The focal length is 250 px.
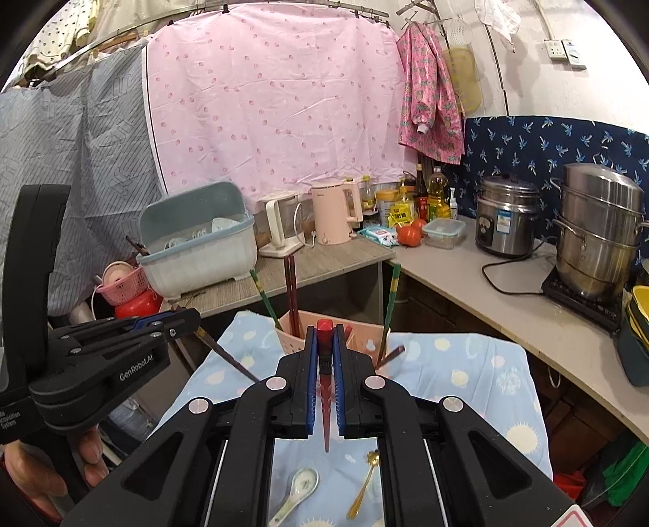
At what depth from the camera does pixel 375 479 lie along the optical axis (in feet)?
0.874

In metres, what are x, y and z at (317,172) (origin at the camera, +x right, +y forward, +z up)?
(-0.037, 1.014, 0.431)

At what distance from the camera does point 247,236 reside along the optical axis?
74.8cm

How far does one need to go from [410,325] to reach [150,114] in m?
1.387

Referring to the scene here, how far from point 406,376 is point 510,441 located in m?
0.239

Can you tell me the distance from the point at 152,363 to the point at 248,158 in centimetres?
92.7

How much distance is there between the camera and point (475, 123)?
0.837 metres

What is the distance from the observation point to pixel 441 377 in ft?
1.324

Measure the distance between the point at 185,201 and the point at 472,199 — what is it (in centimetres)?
129.8

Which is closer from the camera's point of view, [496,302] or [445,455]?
[445,455]

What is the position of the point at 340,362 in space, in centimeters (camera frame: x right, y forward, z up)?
(0.5, 9.2, -3.4)

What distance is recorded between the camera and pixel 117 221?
0.724m

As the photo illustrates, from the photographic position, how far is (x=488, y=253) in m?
0.774

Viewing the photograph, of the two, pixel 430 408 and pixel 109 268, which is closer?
pixel 430 408

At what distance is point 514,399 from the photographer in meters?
0.303

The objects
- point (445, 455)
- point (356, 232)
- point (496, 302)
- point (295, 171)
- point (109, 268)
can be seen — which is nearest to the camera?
point (445, 455)

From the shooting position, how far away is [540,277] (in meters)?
0.576
